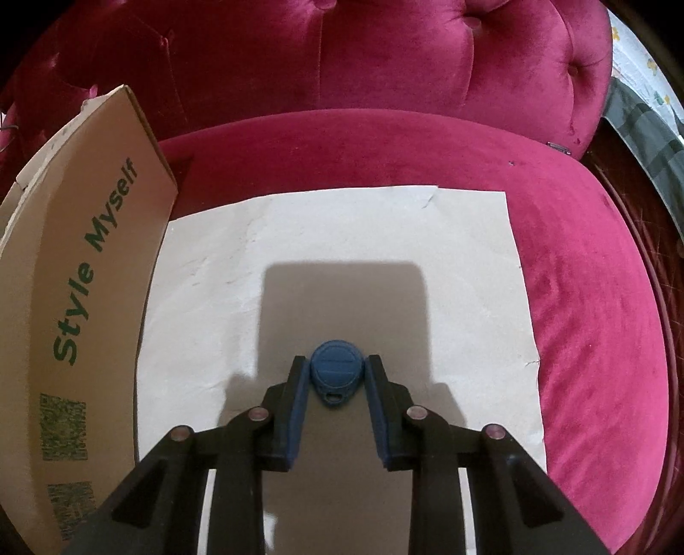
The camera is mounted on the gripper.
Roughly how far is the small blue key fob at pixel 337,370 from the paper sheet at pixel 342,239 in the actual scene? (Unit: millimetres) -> It comes to 77 millimeters.
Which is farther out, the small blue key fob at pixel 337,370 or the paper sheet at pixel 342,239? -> the paper sheet
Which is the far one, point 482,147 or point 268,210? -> Point 482,147 lies farther out.
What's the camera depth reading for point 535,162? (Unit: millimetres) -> About 206 millimeters.
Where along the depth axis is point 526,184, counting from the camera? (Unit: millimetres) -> Close to 185 millimeters.
